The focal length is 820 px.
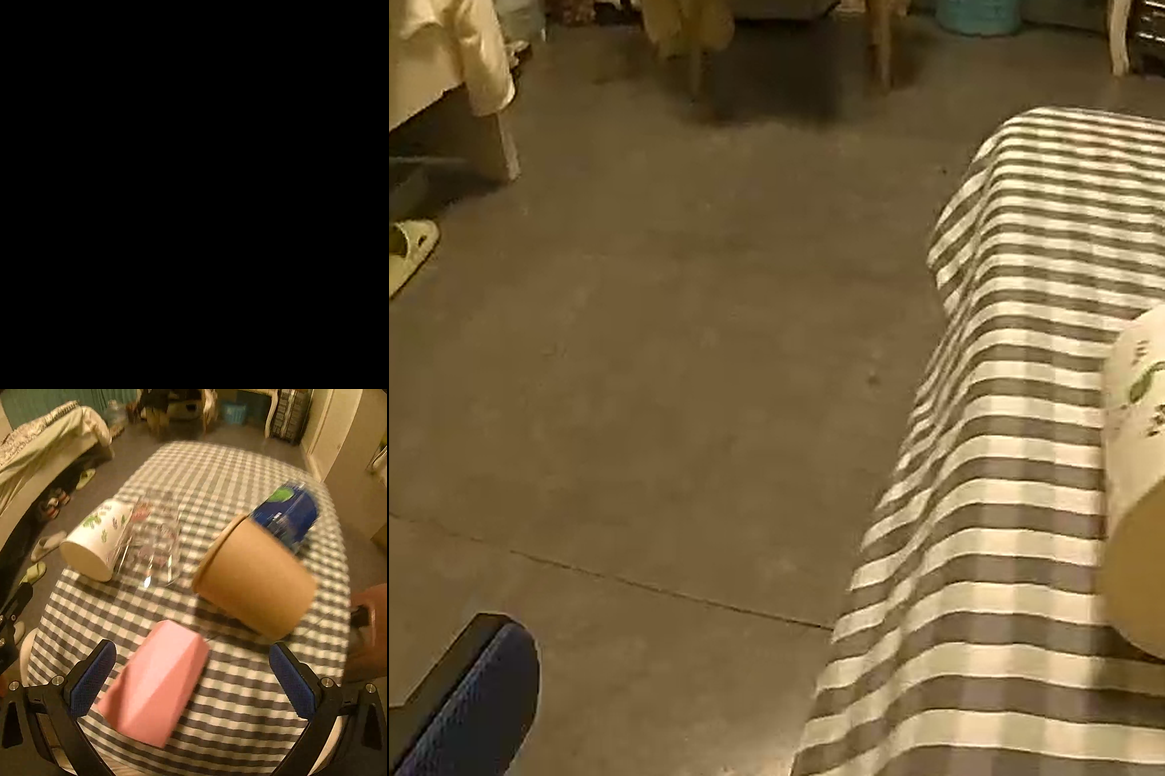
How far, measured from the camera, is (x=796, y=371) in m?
1.069

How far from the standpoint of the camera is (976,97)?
72.53 inches

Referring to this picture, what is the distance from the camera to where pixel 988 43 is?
2187 mm

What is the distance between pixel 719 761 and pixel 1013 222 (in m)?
0.539

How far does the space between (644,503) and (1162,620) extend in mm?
779

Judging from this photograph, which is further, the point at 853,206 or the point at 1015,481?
the point at 853,206

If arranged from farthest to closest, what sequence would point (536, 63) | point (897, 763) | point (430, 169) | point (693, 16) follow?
point (536, 63) > point (693, 16) > point (430, 169) > point (897, 763)

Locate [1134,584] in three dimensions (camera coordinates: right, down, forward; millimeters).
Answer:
(76, 42, 161)

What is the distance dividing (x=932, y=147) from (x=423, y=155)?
41.31 inches

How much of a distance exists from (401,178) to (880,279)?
968 mm

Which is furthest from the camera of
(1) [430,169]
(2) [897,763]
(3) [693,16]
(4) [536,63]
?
(4) [536,63]

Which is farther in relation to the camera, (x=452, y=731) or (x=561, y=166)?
(x=561, y=166)

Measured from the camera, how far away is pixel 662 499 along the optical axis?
0.910 metres

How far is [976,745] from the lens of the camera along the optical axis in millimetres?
162

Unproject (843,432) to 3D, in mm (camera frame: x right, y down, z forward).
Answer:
(79, 54, 981)

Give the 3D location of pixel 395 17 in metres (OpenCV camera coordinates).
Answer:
(-0.610, -0.568, 1.093)

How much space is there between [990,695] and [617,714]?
61.6 centimetres

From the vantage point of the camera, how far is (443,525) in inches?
34.81

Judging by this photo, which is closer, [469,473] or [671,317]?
[469,473]

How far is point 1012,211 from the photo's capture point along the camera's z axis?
351mm

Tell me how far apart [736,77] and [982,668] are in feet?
6.524

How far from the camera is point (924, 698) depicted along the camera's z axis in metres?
0.177

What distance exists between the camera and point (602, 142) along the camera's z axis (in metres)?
1.689
